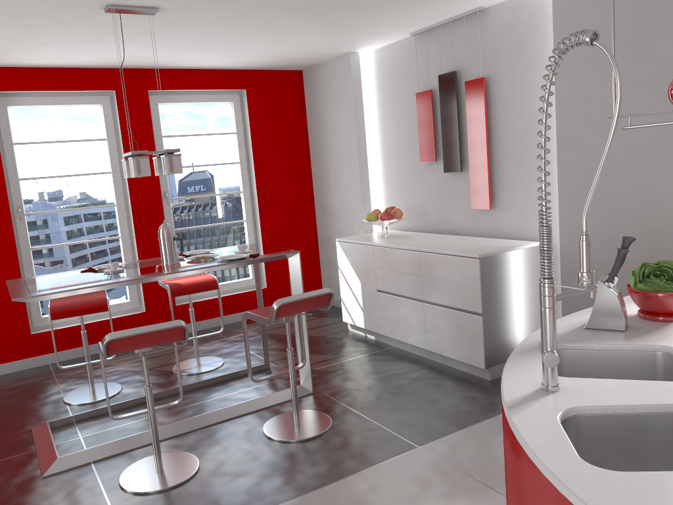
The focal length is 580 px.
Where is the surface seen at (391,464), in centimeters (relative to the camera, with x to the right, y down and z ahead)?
(28, 109, 300)

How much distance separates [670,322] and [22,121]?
5.17 m

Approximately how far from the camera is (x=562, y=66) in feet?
11.9

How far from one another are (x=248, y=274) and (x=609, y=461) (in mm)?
5146

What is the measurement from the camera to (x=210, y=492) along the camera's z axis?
288cm

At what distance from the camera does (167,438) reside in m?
3.52

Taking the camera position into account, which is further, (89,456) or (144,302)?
(144,302)

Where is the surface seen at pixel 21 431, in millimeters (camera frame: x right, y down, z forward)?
(-2070, 1172, 3829)

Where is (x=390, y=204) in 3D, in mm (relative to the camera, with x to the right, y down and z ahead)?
(525, -467, 5715)

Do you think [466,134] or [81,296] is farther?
[466,134]

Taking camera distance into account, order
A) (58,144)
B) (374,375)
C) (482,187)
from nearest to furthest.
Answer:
(374,375) < (482,187) < (58,144)

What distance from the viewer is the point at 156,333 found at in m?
2.84

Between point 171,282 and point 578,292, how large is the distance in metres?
3.60

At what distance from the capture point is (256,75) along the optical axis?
608 centimetres

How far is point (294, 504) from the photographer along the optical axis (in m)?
2.71

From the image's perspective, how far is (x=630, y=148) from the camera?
10.9 ft

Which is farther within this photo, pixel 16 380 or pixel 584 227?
pixel 16 380

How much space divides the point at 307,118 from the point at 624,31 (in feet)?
12.2

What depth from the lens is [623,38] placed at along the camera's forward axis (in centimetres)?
327

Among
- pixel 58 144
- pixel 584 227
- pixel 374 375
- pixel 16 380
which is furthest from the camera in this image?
pixel 58 144

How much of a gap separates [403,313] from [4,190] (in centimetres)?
353

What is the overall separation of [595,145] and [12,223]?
15.5 ft

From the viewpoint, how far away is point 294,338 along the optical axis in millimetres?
5393
